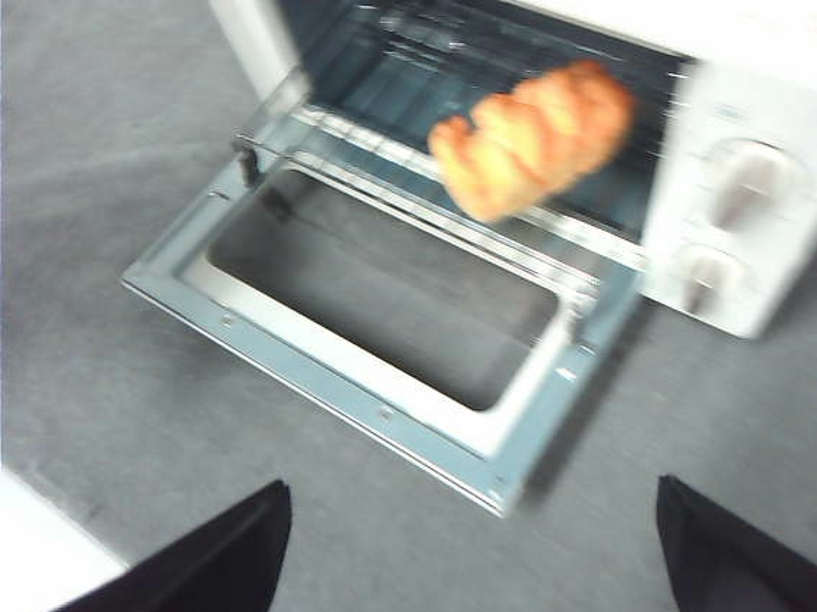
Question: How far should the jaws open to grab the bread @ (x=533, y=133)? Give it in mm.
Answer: 59 millimetres, roughly.

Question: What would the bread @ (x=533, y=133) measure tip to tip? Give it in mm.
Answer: Maybe 107 millimetres.

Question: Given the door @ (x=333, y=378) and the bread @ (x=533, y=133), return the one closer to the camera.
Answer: That would be the bread.

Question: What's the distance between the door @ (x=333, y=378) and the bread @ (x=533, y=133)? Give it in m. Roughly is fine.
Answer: Roughly 0.18 metres in a straight line.

